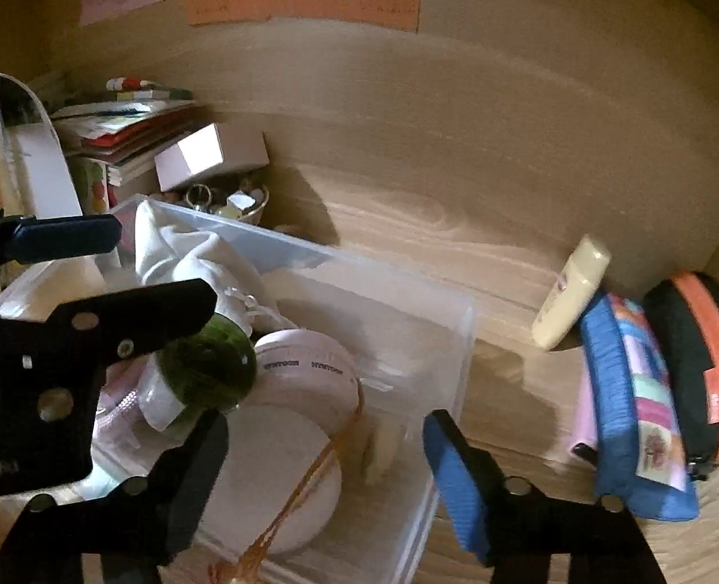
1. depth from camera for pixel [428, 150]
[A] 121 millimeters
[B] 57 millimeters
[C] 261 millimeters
[C] 261 millimeters
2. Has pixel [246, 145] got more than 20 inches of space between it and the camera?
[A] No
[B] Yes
[A] No
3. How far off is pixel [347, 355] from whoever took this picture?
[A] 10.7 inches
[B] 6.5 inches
[B] 6.5 inches
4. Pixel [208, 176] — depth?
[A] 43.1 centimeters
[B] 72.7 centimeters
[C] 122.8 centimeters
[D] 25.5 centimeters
[D] 25.5 centimeters
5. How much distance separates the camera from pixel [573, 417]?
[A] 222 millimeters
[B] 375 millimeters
[A] 222 millimeters
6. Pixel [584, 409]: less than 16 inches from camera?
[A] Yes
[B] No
[A] Yes
